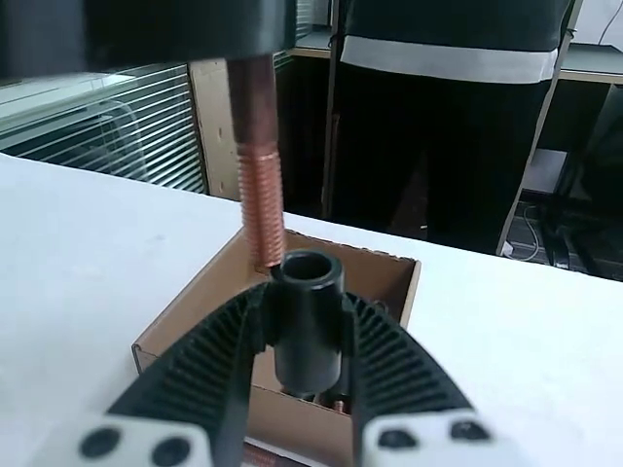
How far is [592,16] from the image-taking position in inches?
65.54

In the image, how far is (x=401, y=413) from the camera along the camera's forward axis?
0.082m

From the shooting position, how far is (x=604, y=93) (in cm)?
150.2

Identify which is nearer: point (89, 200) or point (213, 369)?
point (213, 369)

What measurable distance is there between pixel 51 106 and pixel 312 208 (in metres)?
1.081

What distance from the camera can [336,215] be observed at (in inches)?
42.22

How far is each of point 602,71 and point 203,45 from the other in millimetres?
1637

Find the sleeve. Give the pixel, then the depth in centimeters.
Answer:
(307,331), 12.3 centimeters

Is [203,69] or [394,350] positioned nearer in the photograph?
[394,350]

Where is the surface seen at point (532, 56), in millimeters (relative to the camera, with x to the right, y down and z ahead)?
(353, -295, 734)

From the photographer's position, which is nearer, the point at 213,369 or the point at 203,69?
the point at 213,369

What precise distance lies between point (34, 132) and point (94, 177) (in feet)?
1.082

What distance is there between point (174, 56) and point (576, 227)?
2.016 m

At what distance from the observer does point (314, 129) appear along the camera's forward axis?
1.832 m

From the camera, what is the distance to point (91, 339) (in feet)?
1.103

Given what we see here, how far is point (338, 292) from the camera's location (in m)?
0.123

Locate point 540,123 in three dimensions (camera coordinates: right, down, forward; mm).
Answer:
(425, -214, 851)

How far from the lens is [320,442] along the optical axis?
9.77 inches
